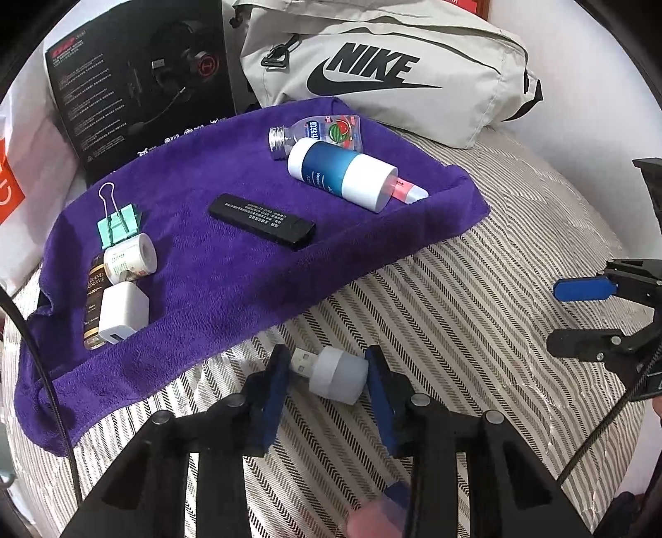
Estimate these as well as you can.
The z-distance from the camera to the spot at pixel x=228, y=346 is 120 mm.
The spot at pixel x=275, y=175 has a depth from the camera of 198 mm.
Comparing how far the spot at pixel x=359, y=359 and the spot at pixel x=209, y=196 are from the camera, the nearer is the spot at pixel x=359, y=359.
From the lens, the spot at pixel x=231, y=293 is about 101 mm away.
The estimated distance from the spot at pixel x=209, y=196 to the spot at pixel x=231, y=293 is 126 mm.
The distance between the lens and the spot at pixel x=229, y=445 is 56 mm.
